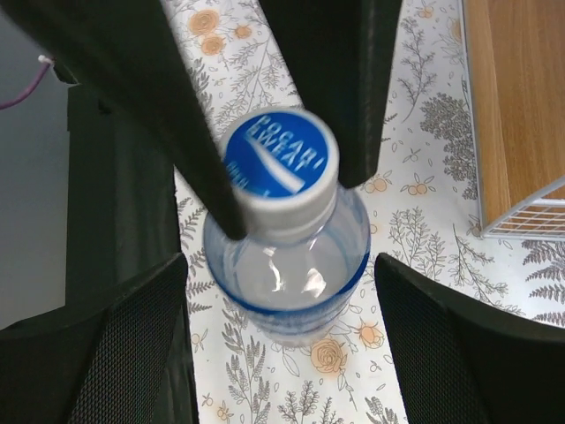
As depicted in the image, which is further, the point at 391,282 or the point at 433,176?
the point at 433,176

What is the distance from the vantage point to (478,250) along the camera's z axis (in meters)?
0.289

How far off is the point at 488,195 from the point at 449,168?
1.67 inches

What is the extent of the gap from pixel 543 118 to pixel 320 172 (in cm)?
32.3

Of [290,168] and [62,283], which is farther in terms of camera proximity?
[62,283]

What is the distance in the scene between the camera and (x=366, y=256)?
0.113 meters

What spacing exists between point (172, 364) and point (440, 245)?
25.3 centimetres

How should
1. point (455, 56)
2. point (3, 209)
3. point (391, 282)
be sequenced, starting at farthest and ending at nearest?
point (3, 209) → point (455, 56) → point (391, 282)

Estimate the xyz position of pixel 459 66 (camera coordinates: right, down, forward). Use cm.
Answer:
(17.8, -15.0, 34.5)

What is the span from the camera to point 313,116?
0.085 meters

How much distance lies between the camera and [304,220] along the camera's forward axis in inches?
3.20

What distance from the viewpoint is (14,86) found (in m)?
0.439

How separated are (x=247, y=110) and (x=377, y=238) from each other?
0.189 meters

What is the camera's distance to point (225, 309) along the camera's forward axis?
30.8 centimetres

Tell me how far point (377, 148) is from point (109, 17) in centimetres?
6.2

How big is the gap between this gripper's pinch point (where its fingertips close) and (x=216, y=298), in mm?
182

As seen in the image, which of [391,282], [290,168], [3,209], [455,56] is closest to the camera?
[290,168]

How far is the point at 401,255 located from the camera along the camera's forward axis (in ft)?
0.977

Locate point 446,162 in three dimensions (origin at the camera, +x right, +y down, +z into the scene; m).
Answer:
(0.150, -0.049, 0.317)

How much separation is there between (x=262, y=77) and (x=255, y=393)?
1.028 ft

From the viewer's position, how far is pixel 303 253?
0.320 ft

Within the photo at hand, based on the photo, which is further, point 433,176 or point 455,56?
point 455,56

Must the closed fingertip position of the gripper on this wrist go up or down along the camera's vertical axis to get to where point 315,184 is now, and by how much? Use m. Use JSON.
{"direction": "up", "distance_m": 0.026}

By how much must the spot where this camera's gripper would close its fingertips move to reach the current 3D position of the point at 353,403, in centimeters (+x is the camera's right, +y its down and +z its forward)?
(5.7, 12.7, 12.0)

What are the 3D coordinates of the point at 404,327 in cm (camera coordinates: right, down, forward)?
(4.0, 3.6, 11.2)

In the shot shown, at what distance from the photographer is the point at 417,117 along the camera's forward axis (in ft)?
1.101

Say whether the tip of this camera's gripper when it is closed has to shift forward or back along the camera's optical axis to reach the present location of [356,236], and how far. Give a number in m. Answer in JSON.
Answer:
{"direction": "back", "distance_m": 0.043}
